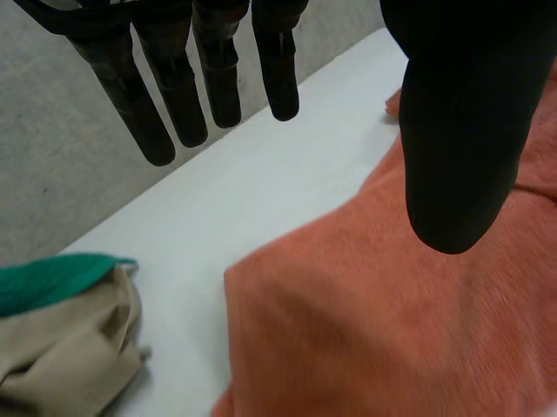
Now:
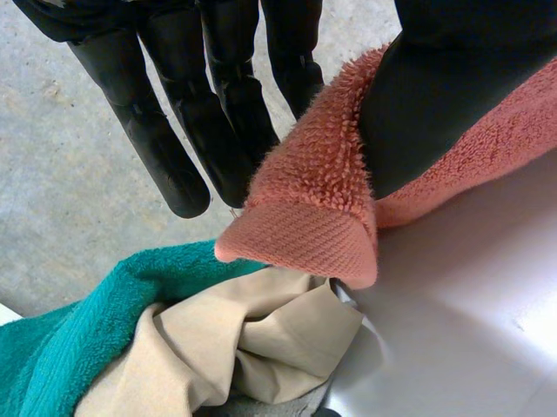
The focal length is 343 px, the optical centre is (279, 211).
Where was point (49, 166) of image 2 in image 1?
out of view
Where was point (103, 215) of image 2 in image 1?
out of view
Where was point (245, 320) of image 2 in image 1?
[10, 373]
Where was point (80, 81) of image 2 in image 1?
out of view
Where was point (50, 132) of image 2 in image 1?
out of view
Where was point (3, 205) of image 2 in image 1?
out of view
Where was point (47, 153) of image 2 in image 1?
out of view
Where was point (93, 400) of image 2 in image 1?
out of view
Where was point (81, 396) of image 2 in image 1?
out of view
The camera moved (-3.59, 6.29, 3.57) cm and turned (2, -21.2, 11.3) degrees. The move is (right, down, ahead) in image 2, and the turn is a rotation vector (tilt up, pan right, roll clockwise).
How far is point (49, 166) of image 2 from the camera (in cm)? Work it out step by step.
Match in image 1: out of view, so can't triangulate
Depth: about 55.5 cm
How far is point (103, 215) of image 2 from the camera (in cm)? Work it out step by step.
Match in image 1: out of view, so can't triangulate
Depth: about 58.1 cm
